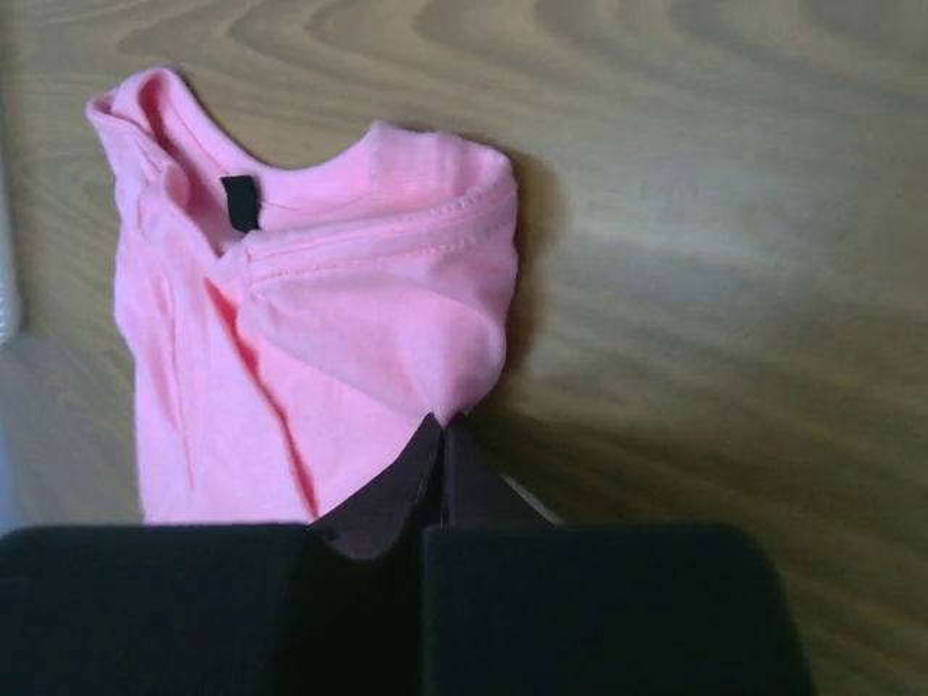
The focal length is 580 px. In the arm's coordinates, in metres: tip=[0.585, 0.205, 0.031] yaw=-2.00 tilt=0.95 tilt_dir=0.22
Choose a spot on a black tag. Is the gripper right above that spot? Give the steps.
Black tag: at (239, 187)
Where the gripper would land: (459, 422)
Offset right in the picture ~ -0.085 m
Offset up in the picture ~ 0.067 m
Picture right, in the arm's axes = (cos(yaw), sin(yaw)) = (cos(-2.00), sin(-2.00)) = (-0.416, -0.909)
Picture up, in the arm's axes = (-sin(yaw), cos(yaw)) = (0.909, -0.416)
Move = offset right * picture right + offset up * picture up = -0.085 * (-0.416, -0.909) + 0.067 * (0.909, -0.416) = (0.096, 0.049) m
New position = tip + move = (0.585, 0.205) + (0.096, 0.049) = (0.681, 0.254) m
Length of the move = sqrt(0.096**2 + 0.049**2) = 0.108 m
Lined up (within 0.02 m)? 0.108 >= 0.02, so no
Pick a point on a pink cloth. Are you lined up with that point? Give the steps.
Pink cloth: at (295, 344)
Where the gripper would land: (459, 422)
Offset right in the picture ~ -0.044 m
Offset up in the picture ~ 0.019 m
Picture right, in the arm's axes = (cos(yaw), sin(yaw)) = (cos(-2.00), sin(-2.00)) = (-0.416, -0.909)
Picture up, in the arm's axes = (-sin(yaw), cos(yaw)) = (0.909, -0.416)
Move = offset right * picture right + offset up * picture up = -0.044 * (-0.416, -0.909) + 0.019 * (0.909, -0.416) = (0.036, 0.032) m
New position = tip + move = (0.585, 0.205) + (0.036, 0.032) = (0.621, 0.237) m
Length of the move = sqrt(0.036**2 + 0.032**2) = 0.048 m
Lined up (within 0.02 m)? 0.048 >= 0.02, so no
